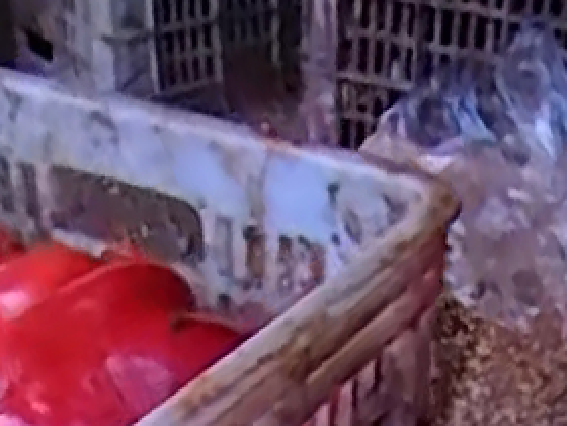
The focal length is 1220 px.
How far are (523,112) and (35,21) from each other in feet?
2.164

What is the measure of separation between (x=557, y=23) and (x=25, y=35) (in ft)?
2.280

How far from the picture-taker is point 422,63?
1042 mm

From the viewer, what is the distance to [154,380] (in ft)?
1.407

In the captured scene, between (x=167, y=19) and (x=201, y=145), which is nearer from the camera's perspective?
(x=201, y=145)

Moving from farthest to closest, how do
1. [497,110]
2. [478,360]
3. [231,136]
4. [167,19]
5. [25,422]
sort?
[167,19]
[497,110]
[478,360]
[231,136]
[25,422]

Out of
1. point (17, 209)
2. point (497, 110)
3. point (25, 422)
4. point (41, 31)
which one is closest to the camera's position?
point (25, 422)

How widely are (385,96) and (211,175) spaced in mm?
565

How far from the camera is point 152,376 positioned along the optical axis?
1.405 feet

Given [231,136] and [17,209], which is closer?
[231,136]

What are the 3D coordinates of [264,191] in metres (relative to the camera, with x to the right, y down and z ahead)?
(-0.008, -0.009, 0.525)

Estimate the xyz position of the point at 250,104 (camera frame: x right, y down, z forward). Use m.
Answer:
(-0.038, -0.123, 1.389)

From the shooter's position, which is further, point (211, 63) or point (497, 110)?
point (211, 63)

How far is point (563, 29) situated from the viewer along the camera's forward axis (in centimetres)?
96.9

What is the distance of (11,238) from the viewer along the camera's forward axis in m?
0.620

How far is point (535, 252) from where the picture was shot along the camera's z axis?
0.941 metres

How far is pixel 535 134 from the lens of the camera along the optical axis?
96.3cm

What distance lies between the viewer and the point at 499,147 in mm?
983

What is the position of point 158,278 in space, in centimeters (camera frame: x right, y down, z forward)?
(-4.6, 2.4, 45.8)

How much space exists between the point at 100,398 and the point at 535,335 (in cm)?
55.3

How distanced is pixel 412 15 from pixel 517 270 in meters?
0.254

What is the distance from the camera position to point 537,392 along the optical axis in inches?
33.82

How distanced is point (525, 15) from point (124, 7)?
1.494 ft
